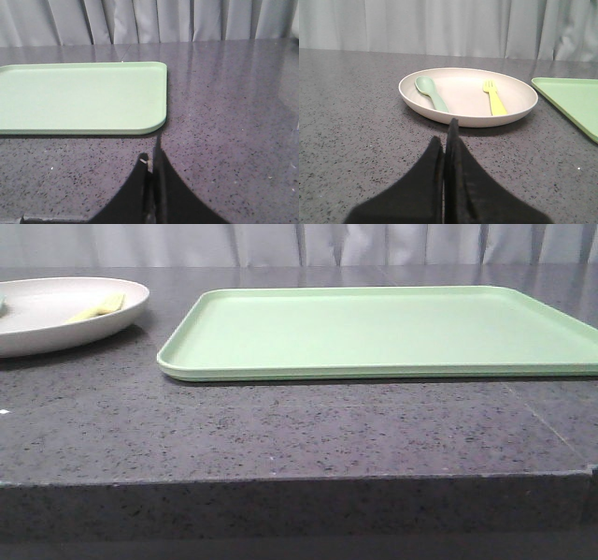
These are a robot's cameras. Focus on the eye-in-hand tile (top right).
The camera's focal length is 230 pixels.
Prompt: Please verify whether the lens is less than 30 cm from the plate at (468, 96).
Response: no

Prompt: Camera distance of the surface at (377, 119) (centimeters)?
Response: 32.7 cm

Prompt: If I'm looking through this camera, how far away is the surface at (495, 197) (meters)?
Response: 0.069 m

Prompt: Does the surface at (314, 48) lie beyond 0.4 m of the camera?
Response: yes

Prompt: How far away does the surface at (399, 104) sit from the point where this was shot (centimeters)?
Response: 38.1 cm

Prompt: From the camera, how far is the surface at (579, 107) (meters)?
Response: 0.399 m

